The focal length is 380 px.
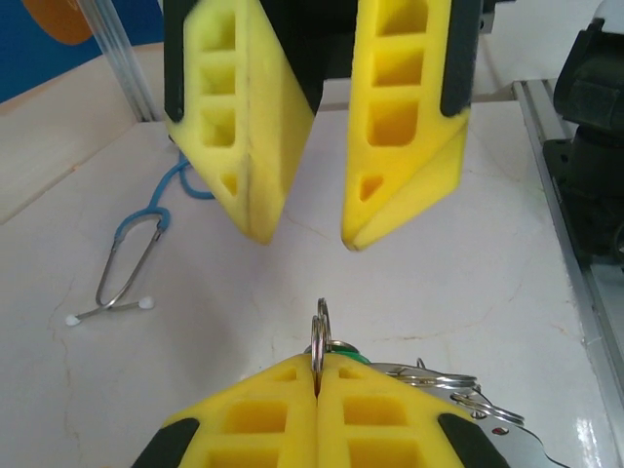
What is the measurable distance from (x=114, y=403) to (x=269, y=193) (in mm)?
275

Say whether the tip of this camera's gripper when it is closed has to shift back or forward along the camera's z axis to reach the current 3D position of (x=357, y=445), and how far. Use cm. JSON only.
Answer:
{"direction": "back", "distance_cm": 3.5}

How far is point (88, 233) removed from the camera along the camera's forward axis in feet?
1.607

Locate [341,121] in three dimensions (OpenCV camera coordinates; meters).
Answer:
(0.047, -0.179, 0.612)

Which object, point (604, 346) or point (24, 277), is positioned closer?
point (604, 346)

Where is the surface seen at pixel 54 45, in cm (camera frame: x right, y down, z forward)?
(-44.6, -32.5, 65.5)

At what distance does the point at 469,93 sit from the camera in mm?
78

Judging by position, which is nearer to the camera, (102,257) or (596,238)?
(596,238)

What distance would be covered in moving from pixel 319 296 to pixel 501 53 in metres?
0.512

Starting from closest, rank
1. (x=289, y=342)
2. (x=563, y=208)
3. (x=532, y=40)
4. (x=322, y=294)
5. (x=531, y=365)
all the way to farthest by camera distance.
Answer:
(x=531, y=365) → (x=289, y=342) → (x=322, y=294) → (x=563, y=208) → (x=532, y=40)

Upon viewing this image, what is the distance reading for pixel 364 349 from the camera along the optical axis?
29.2cm

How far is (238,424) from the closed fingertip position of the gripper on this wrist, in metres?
0.027

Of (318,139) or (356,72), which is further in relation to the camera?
(318,139)

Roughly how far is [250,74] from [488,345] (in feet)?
0.856

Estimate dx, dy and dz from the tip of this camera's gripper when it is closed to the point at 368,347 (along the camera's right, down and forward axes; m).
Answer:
(0.041, 0.052, 0.199)

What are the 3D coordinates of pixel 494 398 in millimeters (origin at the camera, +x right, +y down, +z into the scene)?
(119, 107, 248)

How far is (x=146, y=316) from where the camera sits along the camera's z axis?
35.9 centimetres

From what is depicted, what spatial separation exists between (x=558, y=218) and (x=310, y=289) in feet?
0.803

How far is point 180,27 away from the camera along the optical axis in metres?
0.097

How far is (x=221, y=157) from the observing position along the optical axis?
0.096m

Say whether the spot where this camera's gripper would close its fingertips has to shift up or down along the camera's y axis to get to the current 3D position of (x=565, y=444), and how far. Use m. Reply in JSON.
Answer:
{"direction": "down", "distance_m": 0.088}

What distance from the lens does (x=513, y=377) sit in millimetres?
255

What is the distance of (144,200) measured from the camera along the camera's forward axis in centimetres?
53.0

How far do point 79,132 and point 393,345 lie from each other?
0.698 m

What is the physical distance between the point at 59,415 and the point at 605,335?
0.410 metres

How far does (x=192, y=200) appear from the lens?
507mm

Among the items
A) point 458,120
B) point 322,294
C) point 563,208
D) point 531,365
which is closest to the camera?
point 458,120
